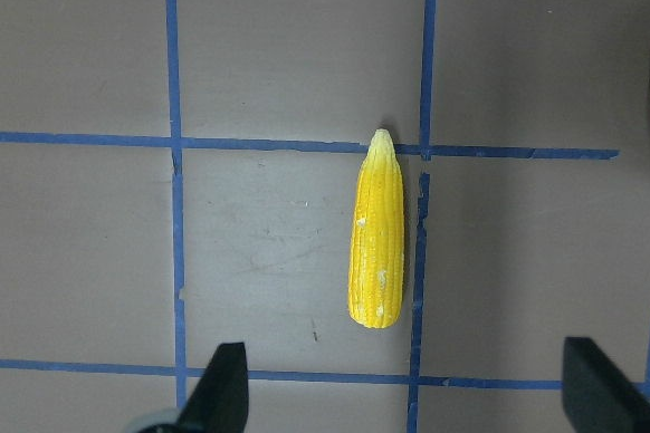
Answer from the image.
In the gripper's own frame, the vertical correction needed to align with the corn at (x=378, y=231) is 3 centimetres down.
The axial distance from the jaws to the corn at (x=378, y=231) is 29 centimetres.
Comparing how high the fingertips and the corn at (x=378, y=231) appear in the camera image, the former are lower.
